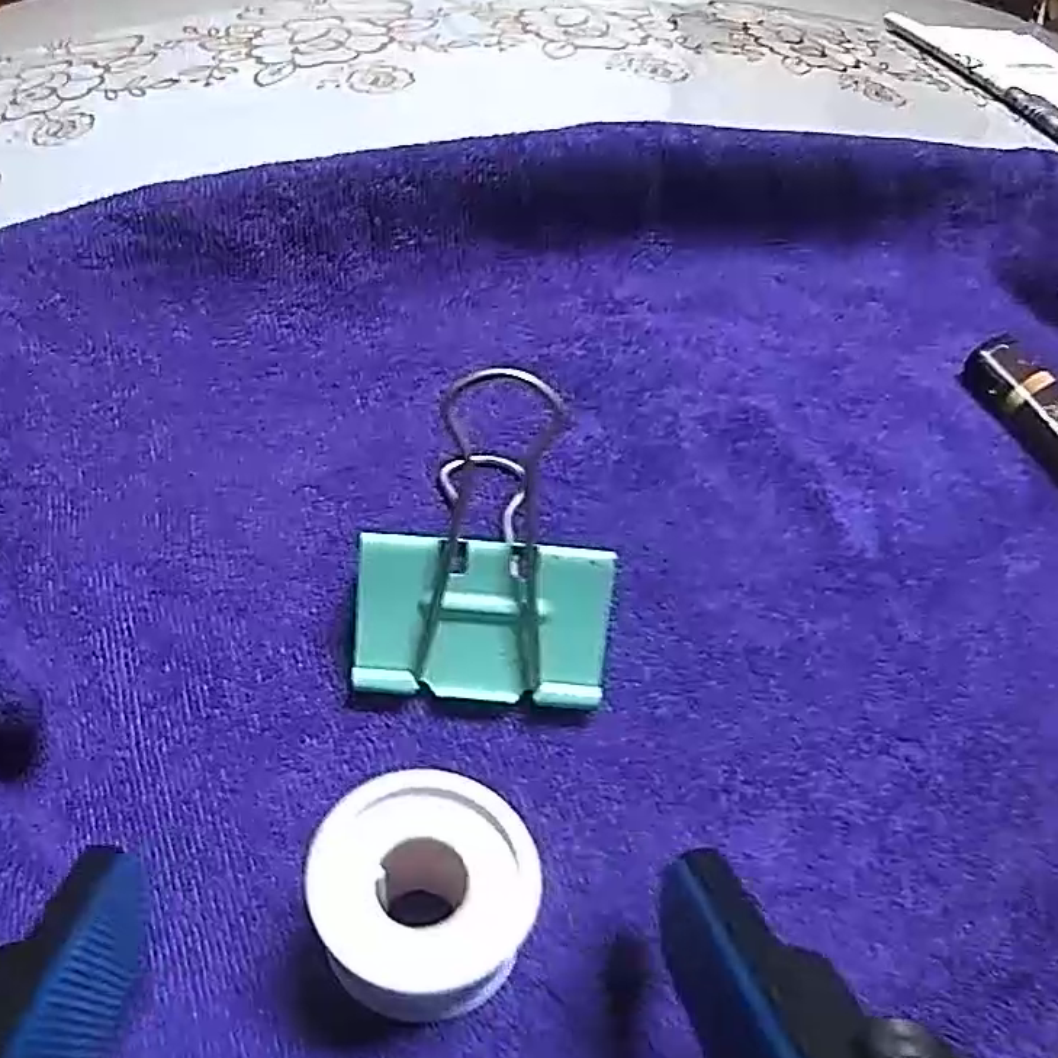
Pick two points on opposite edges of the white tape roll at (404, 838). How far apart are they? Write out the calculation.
Physical span ≈ 2.8 cm
Edge pixels: (313, 841), (522, 943)
Span in the image = √((522 − 313)² + (943 − 841)²) = 233 px
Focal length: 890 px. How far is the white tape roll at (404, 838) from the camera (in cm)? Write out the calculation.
Depth = focal length × physical span / span in the image = 890 × 2.8 / 233 = 10.7 cm
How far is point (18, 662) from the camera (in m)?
0.134
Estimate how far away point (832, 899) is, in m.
0.131
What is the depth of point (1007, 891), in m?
0.129
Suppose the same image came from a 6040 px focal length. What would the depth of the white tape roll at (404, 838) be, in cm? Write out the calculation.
Depth = focal length × physical span / span in the image = 6040 × 2.8 / 233 = 72.6 cm
